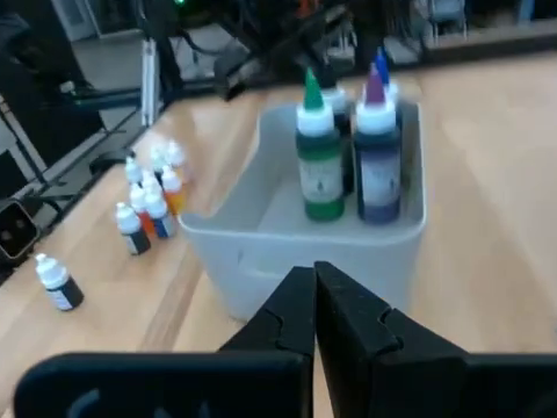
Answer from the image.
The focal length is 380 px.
Which one is deeper in the image, pixel x=66, y=376 or pixel x=43, y=244? Use a full sentence.
Looking at pixel x=43, y=244 and pixel x=66, y=376, the one further back is pixel x=43, y=244.

Quick one: pixel x=207, y=134 nearer the lens than pixel x=96, y=295? (Y/N)
N.

Ranking pixel x=403, y=41 and pixel x=0, y=281 by distance from the camera, which comes out farther? Use a full sentence.
Of pixel x=403, y=41 and pixel x=0, y=281, the one with the larger depth is pixel x=403, y=41.

What's the z-distance of pixel x=403, y=22 from the camera? Use a full sentence.
Seen from the camera, pixel x=403, y=22 lies at a depth of 0.612 m.

Could you work out the distance between pixel x=66, y=376 and pixel x=403, y=22? Use a full sentence.
Between pixel x=66, y=376 and pixel x=403, y=22, the distance is 0.694 m.

